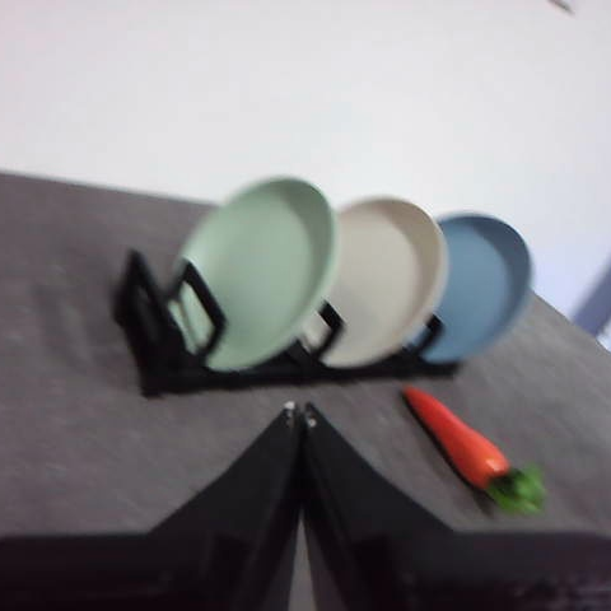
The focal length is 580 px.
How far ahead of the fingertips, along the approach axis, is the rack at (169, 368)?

333 millimetres

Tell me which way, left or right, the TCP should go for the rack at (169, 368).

Left

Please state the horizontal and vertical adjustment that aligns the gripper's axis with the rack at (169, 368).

112 millimetres left, 153 millimetres down

